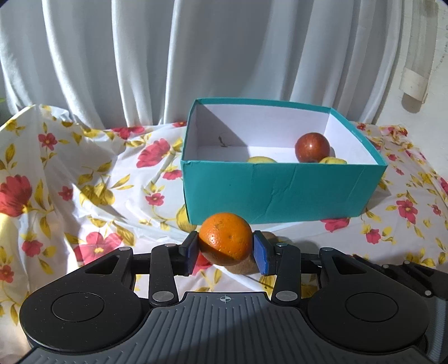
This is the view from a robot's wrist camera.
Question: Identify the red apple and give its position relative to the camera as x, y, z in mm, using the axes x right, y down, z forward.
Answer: (159, -70, 353)

